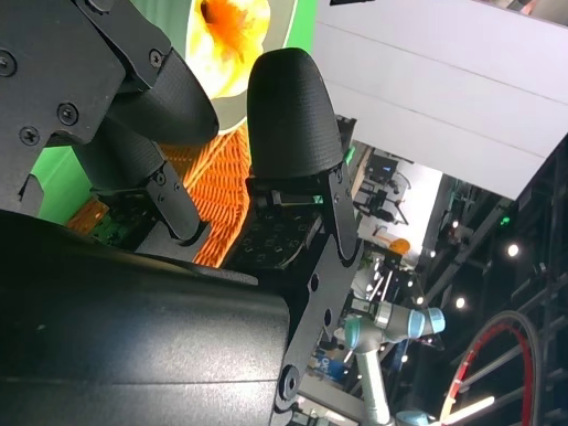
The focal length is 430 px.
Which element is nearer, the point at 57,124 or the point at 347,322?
the point at 57,124

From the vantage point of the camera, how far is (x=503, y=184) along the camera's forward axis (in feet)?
9.150

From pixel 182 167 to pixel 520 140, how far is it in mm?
2672

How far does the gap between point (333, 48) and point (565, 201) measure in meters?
3.733

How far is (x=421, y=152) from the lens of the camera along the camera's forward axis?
2.861 m

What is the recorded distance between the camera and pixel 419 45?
7.841ft

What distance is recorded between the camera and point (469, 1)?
2.151 metres

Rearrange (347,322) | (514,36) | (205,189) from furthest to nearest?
(514,36), (347,322), (205,189)

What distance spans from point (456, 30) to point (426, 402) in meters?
5.277

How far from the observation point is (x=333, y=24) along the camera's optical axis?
249.5cm

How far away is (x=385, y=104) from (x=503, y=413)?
12.882 ft

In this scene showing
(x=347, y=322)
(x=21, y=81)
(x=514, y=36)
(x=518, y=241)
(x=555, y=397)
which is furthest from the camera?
(x=518, y=241)

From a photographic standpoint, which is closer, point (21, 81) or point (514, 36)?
point (21, 81)

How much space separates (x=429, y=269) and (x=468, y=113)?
4.415 m

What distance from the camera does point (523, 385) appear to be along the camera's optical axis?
15.121ft

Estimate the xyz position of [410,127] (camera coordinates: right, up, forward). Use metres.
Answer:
(0.830, 0.560, 2.763)

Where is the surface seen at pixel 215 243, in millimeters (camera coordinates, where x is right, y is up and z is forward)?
(-82, -36, 521)

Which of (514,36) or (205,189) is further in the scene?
(514,36)

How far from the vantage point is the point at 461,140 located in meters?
2.691

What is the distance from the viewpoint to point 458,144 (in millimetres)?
2713

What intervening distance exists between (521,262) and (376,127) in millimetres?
3483

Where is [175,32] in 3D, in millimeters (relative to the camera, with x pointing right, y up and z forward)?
(-70, 117, 274)

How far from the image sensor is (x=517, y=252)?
5.246m
